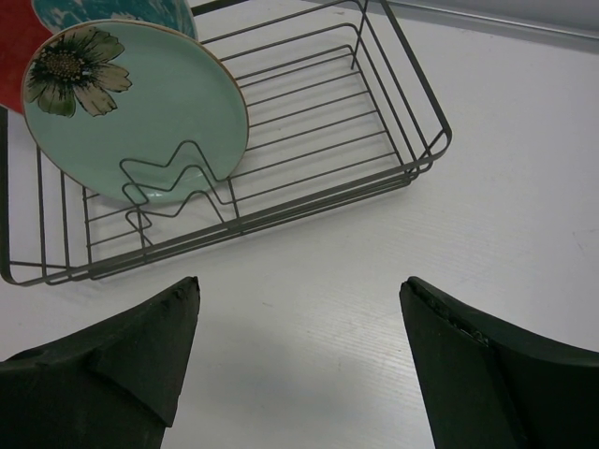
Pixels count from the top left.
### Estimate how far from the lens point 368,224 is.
Its depth is about 0.404 metres.

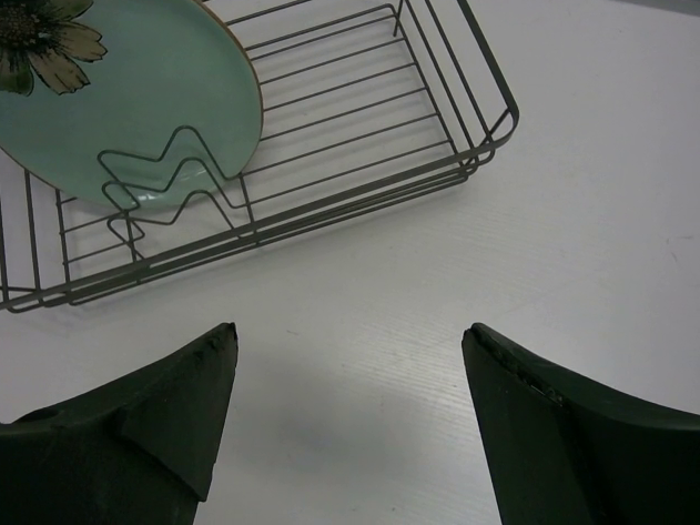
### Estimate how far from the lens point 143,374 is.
Its depth is about 0.099 metres.

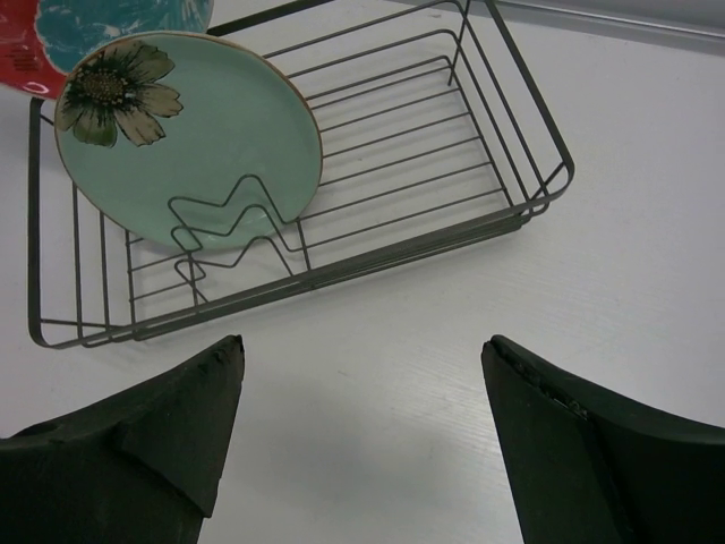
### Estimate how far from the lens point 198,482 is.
Its depth is about 0.108 metres.

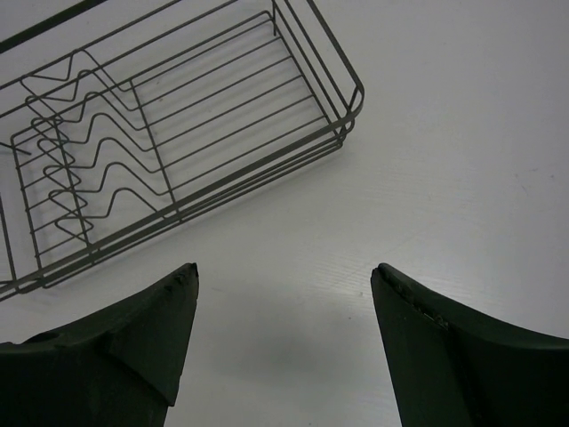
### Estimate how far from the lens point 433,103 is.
Its depth is about 0.385 metres.

